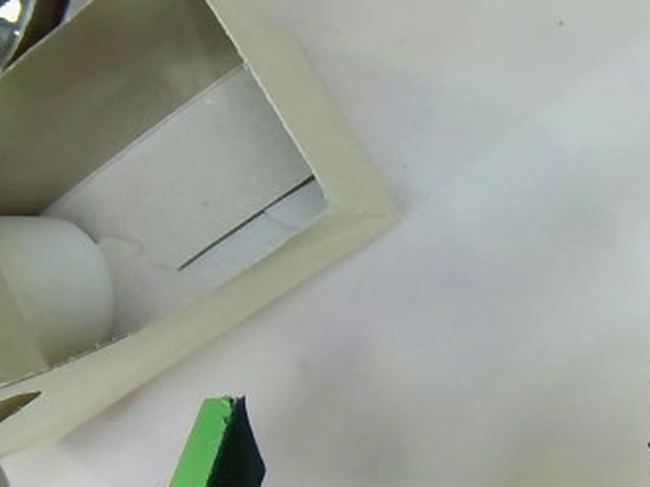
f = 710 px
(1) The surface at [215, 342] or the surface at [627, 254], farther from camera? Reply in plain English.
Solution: Comparing the surface at [627, 254] and the surface at [215, 342], the more distant object is the surface at [215, 342].
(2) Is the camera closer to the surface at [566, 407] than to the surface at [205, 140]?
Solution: Yes
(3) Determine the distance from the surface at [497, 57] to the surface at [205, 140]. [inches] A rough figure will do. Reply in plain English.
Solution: Between the surface at [497, 57] and the surface at [205, 140], the distance is 4 inches.
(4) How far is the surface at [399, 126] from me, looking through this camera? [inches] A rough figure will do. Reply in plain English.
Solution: The range from the camera to the surface at [399, 126] is 10 inches.
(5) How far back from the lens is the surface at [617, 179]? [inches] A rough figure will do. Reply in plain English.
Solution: The camera's distance to the surface at [617, 179] comes out to 9 inches.
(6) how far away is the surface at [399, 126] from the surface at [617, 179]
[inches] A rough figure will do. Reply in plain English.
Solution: The 3D distance between the surface at [617, 179] and the surface at [399, 126] comes to 3 inches.
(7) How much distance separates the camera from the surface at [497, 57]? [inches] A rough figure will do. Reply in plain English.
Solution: The camera sees the surface at [497, 57] at a depth of 9 inches.
